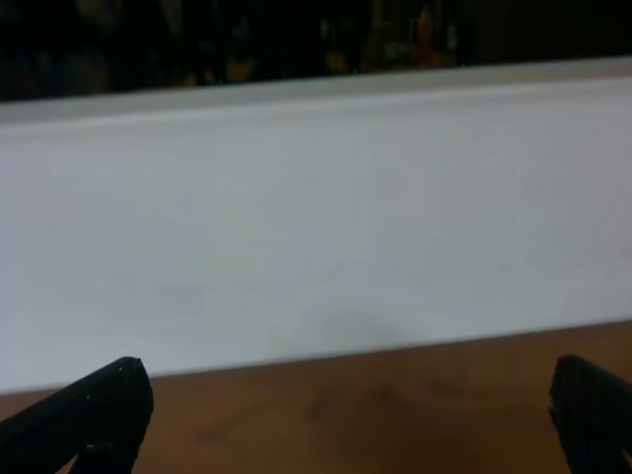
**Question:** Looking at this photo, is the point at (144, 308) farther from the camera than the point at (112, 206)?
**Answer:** Yes.

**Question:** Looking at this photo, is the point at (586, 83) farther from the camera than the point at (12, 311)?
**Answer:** No.

